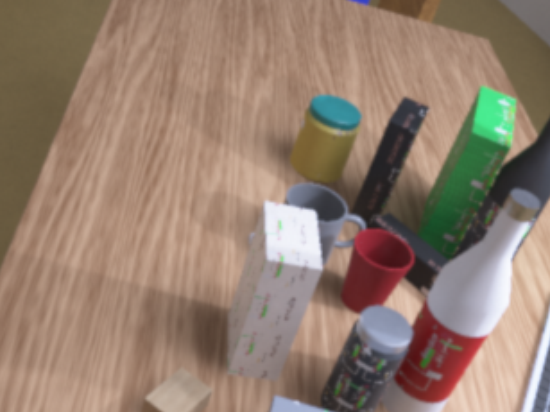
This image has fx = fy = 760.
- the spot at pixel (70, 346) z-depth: 81.6 centimetres.
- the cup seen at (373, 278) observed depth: 93.1 centimetres.
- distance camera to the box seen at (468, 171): 103.4 centimetres.
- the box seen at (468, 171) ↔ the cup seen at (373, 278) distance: 22.4 centimetres.
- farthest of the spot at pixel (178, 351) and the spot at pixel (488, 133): The spot at pixel (488, 133).
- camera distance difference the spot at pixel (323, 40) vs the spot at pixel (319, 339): 73.6 centimetres.
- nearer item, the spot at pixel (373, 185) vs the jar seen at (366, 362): The jar seen at (366, 362).
